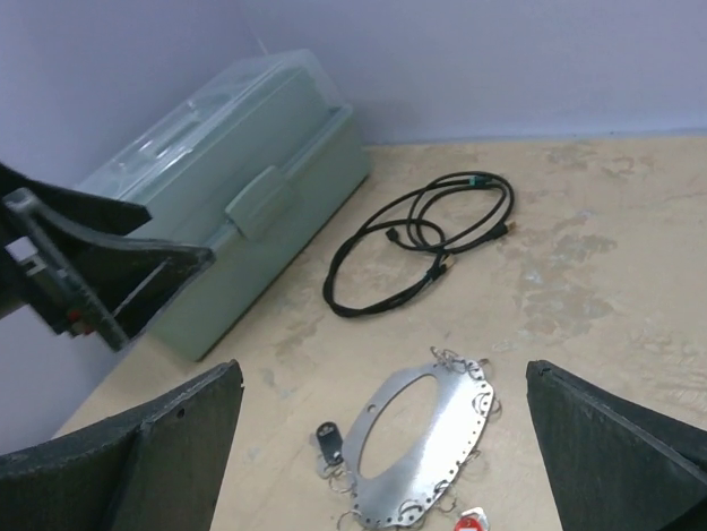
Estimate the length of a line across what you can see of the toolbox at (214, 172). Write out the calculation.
True span ≈ 26.5 cm
Edges: (169, 114), (286, 264)
Span in pixels = sqrt((286 - 169)^2 + (264 - 114)^2) = 190 px
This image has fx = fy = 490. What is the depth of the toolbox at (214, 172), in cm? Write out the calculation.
Distance = focal length * true span / span in pixels = 490 * 26.5 / 190 = 68.3 cm
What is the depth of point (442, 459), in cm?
41.7
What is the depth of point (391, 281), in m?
0.599
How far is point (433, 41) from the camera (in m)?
0.692
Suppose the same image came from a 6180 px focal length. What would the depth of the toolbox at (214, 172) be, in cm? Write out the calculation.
Distance = focal length * true span / span in pixels = 6180 * 26.5 / 190 = 861.9 cm
